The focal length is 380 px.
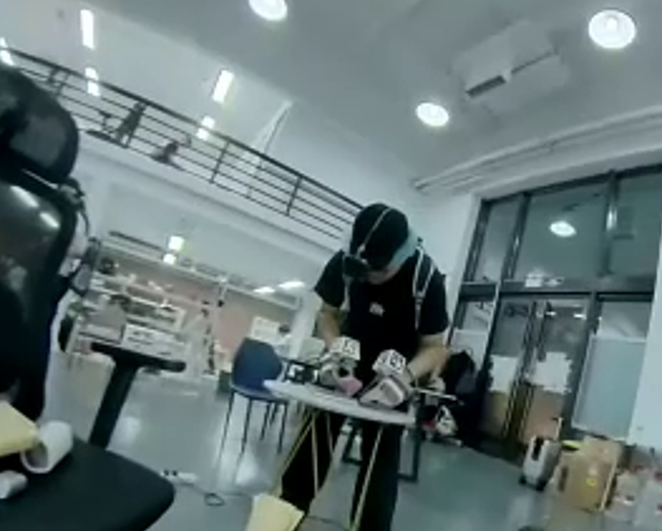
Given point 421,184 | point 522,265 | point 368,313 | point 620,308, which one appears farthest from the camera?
point 421,184

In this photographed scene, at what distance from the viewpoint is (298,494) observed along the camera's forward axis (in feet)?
4.44

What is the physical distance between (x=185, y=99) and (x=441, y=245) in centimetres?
435.2

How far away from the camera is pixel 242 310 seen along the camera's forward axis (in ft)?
17.55

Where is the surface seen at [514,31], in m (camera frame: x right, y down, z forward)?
(1.823, -2.718, 3.791)

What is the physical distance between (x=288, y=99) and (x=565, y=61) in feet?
12.57

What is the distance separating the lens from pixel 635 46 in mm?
3091

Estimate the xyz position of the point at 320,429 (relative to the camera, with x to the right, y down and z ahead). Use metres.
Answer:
(-0.055, 0.573, 1.283)

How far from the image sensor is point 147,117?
16.485 feet

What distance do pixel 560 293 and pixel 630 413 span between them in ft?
5.58

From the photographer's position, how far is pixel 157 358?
79.2 cm

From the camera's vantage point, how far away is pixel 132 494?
0.60m

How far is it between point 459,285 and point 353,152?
2.70 meters

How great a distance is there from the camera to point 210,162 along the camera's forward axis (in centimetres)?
553.2

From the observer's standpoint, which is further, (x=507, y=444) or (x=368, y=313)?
(x=507, y=444)

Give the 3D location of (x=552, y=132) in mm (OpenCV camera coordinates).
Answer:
(2709, -1880, 4433)

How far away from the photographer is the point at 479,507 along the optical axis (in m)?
1.98

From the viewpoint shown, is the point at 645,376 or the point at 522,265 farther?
the point at 522,265

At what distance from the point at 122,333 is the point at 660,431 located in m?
5.40

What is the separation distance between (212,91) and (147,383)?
4251 millimetres

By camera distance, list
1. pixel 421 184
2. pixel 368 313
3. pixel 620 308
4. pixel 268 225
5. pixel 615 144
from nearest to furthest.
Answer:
pixel 368 313 < pixel 620 308 < pixel 615 144 < pixel 268 225 < pixel 421 184

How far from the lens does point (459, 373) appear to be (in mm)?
4493

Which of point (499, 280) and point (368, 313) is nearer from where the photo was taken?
point (368, 313)
